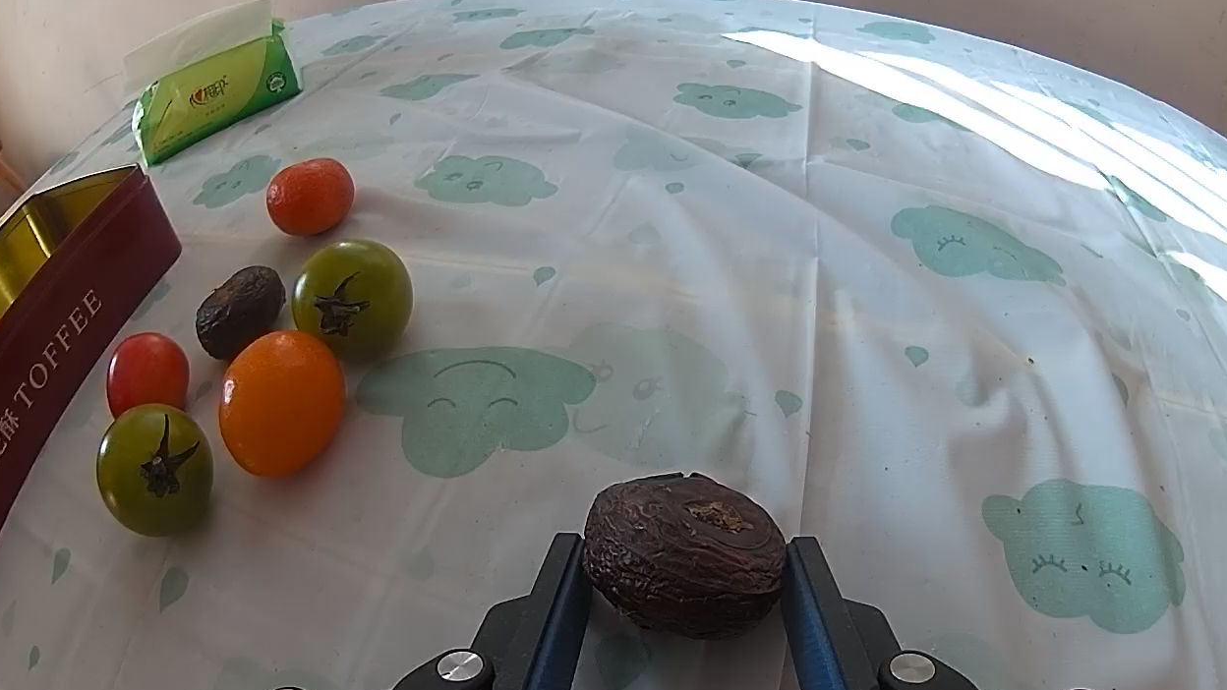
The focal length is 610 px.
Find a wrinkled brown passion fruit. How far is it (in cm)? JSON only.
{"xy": [683, 566], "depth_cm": 10.3}
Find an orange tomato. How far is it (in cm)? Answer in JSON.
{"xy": [281, 401], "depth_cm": 12.5}
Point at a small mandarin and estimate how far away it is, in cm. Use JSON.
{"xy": [311, 195], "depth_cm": 19.4}
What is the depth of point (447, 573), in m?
0.125
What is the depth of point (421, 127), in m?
0.271
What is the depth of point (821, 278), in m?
0.189
